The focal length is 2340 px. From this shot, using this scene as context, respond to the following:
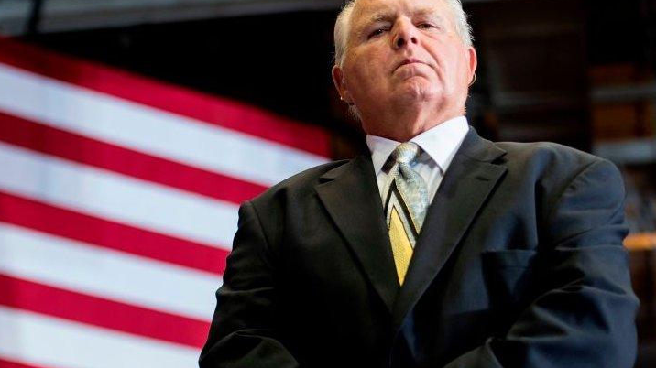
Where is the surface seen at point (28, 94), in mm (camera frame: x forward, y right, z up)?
(8094, -1035, 309)

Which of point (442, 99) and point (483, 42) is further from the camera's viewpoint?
point (483, 42)

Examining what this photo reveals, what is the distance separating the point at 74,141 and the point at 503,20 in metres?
3.00

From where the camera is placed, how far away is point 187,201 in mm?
8475

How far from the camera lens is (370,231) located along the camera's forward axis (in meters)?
3.12

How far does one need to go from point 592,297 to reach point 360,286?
1.17 ft

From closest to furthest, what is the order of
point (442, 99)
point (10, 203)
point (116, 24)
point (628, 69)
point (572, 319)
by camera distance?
1. point (572, 319)
2. point (442, 99)
3. point (10, 203)
4. point (116, 24)
5. point (628, 69)

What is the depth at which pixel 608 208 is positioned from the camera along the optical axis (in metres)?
3.08

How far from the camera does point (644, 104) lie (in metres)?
18.9

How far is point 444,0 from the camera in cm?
352

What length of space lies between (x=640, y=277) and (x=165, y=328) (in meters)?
11.1

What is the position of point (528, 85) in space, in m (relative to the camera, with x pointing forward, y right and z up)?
(11.60, 0.99, 0.49)

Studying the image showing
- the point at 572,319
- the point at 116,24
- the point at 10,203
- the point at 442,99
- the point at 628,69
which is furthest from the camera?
the point at 628,69

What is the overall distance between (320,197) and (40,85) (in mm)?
4995

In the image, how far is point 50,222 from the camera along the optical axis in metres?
7.89

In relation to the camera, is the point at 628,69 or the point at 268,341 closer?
the point at 268,341

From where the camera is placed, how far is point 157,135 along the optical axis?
852cm

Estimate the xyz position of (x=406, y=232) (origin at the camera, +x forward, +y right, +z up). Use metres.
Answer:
(3.15, 0.11, -0.06)

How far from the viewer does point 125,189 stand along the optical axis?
27.1 ft

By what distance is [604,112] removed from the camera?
66.2 feet

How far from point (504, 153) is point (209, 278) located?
17.2 ft

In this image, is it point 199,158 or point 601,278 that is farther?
point 199,158

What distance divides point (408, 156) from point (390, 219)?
114 millimetres
